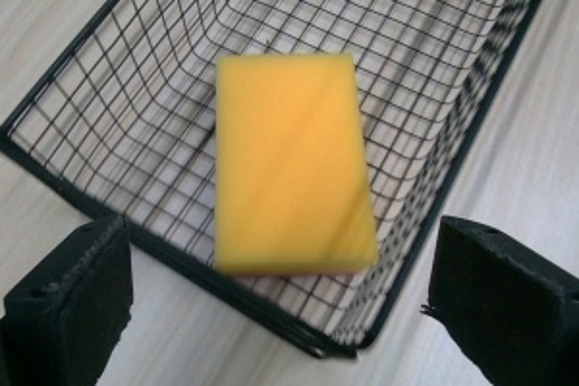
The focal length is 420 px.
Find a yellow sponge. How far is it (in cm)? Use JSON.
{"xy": [294, 224], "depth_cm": 17.9}
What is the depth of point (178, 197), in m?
0.222
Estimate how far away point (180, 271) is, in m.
0.208
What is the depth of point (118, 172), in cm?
22.8
